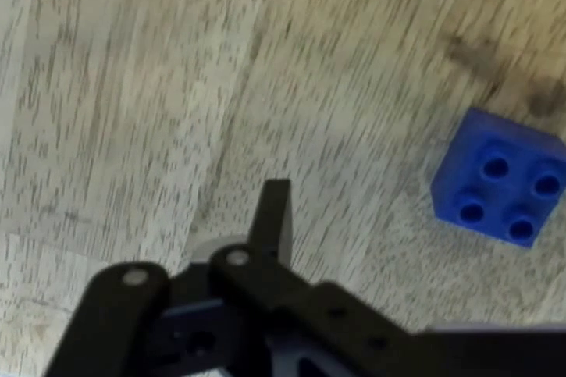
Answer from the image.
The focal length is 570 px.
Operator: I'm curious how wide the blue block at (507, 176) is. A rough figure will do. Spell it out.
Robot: four centimetres
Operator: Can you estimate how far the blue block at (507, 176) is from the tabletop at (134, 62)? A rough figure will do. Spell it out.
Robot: twelve centimetres
